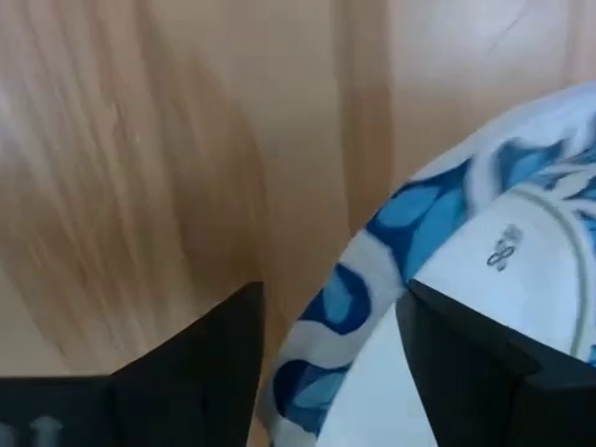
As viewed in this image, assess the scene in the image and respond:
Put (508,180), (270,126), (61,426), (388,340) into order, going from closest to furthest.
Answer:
(61,426), (508,180), (270,126), (388,340)

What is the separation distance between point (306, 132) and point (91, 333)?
0.239ft

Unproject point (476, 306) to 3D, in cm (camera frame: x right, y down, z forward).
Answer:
(6.0, 2.8, 13.5)

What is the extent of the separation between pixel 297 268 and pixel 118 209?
4.9 centimetres

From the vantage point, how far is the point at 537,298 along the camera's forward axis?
13.8 centimetres

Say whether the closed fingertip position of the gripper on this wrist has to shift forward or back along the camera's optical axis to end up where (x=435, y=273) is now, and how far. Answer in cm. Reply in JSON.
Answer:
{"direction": "forward", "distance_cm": 1.8}

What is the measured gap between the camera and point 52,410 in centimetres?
3.5

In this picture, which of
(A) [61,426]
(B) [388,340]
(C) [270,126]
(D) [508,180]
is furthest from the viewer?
(B) [388,340]

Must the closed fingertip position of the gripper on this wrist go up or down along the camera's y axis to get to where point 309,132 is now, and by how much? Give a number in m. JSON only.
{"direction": "up", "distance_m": 0.044}

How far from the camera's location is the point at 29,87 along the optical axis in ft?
0.26

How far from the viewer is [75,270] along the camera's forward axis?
9.1 cm

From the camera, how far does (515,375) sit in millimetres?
58

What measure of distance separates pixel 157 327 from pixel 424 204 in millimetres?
72

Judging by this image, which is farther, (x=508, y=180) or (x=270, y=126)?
(x=270, y=126)

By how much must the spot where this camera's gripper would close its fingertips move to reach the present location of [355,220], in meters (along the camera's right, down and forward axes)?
(0.008, -0.021, 0.007)

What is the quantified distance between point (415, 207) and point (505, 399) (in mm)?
35

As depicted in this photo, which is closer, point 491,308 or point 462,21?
point 462,21

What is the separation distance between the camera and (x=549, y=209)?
129 millimetres

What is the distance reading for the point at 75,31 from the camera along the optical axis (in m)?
0.08

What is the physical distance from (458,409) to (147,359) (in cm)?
5.6

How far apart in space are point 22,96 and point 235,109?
4.3cm

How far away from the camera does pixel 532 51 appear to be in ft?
0.40

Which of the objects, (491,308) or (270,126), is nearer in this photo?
(270,126)

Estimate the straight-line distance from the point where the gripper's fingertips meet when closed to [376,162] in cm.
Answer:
4.0

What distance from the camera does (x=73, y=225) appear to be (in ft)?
0.29

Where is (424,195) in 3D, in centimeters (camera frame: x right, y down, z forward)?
(2.4, -0.5, 7.7)

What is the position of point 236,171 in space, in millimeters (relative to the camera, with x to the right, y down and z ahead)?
(-15, -13, 99)
